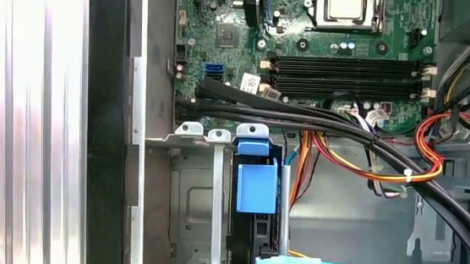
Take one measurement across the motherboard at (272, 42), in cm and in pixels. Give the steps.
Real size: about 24.3 cm
Edges: (176, 38), (432, 51)
Size in the image = sqrt((432 - 176)^2 + (51 - 38)^2) = 256 px
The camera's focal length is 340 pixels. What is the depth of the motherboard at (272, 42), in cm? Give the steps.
Distance = focal length * real size / size in the image = 340 * 24.3 / 256 = 32.3 cm
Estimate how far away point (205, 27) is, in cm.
31.6
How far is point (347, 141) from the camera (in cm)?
33.7
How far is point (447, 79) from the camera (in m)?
0.308
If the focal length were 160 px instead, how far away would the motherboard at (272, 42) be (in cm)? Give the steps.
Distance = focal length * real size / size in the image = 160 * 24.3 / 256 = 15.2 cm
